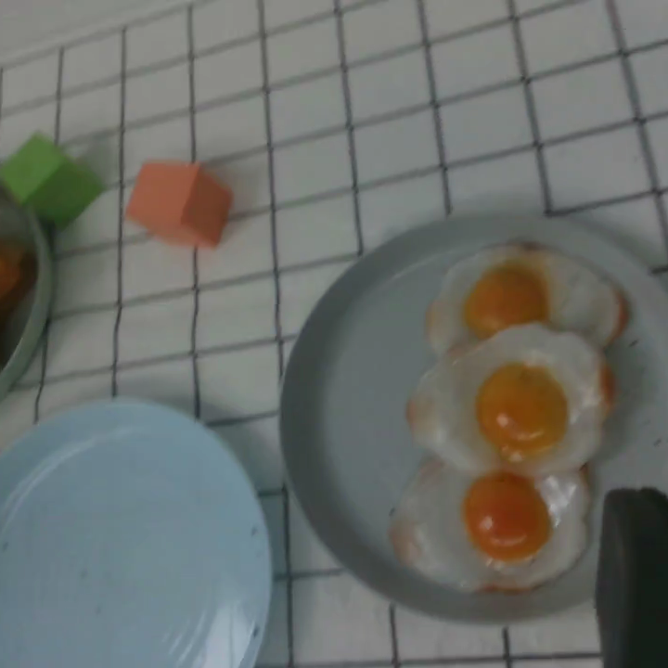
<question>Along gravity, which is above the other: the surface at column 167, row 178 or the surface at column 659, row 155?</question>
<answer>surface at column 167, row 178</answer>
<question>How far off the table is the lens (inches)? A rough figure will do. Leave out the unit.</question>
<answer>14</answer>
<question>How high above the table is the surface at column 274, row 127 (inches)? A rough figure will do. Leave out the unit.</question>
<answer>0</answer>
